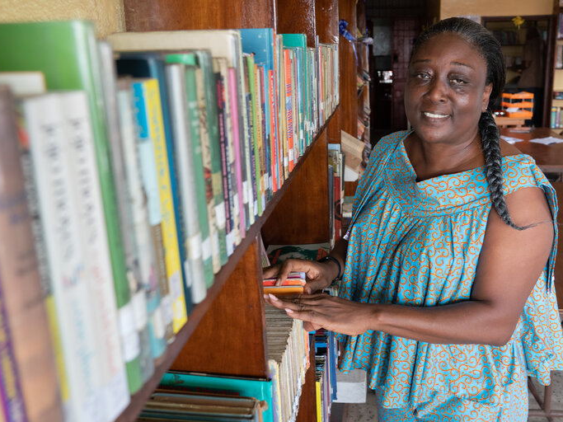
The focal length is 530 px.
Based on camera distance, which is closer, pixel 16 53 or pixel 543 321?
pixel 16 53

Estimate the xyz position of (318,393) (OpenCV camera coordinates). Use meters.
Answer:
(0.11, 0.54, 1.57)

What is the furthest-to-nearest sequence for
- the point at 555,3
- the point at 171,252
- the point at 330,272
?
the point at 555,3 → the point at 330,272 → the point at 171,252

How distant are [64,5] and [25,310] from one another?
2.39ft

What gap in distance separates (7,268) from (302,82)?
104 cm

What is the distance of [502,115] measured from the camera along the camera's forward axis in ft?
22.6

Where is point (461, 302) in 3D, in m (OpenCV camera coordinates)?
(0.42, 0.21, 1.21)

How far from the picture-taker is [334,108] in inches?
86.4

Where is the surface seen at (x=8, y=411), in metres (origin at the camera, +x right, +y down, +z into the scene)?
(-0.16, 0.12, 0.32)

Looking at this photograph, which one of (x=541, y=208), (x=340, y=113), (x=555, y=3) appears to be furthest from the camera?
(x=555, y=3)

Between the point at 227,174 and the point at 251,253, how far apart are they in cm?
23

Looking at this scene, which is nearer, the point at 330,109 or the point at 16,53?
the point at 16,53

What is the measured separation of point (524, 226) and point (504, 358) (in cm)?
38

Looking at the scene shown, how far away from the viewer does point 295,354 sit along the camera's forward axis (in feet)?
4.02

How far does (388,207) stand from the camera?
137cm

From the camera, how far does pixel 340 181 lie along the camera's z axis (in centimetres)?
239

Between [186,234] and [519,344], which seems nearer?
[186,234]

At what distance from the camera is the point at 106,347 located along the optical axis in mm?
409

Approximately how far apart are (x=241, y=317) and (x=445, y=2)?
7706mm

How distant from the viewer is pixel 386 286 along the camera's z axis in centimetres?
137

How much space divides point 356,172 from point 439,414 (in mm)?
1644

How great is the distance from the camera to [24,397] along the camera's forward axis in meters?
0.33

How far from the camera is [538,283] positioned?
1.33m
